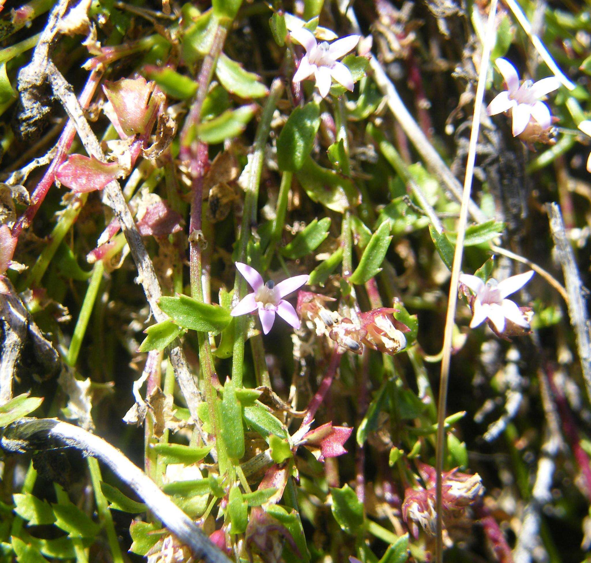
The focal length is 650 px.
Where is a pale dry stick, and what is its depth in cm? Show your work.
Pixel: (133, 239)
Opposite edges: (53, 64), (204, 439)
Size in pixels = sqrt((204 - 53)^2 + (439 - 64)^2) = 404 px
Actual size ≈ 5.4 cm
Distance = focal length * actual size / size in pixels = 650 * 5.4 / 404 = 8.7 cm
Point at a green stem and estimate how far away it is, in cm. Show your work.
Pixel: (248, 222)
Opposite edges: (234, 383), (276, 78)
Size in pixels = sqrt((276 - 234)^2 + (383 - 78)^2) = 308 px
Actual size ≈ 4.1 cm
Distance = focal length * actual size / size in pixels = 650 * 4.1 / 308 = 8.7 cm
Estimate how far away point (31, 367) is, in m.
0.09
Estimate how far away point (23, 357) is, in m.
0.09
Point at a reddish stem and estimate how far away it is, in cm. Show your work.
Pixel: (58, 157)
Opposite edges: (18, 236), (100, 69)
Size in pixels = sqrt((100 - 18)^2 + (236 - 69)^2) = 186 px
Actual size ≈ 2.5 cm
Distance = focal length * actual size / size in pixels = 650 * 2.5 / 186 = 8.7 cm
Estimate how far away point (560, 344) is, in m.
0.11
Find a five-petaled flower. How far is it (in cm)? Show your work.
Pixel: (268, 297)
Opposite edges: (236, 266), (299, 318)
Size in pixels = sqrt((299 - 236)^2 + (318 - 266)^2) = 82 px
Actual size ≈ 1.0 cm
Distance = focal length * actual size / size in pixels = 650 * 1.0 / 82 = 7.9 cm
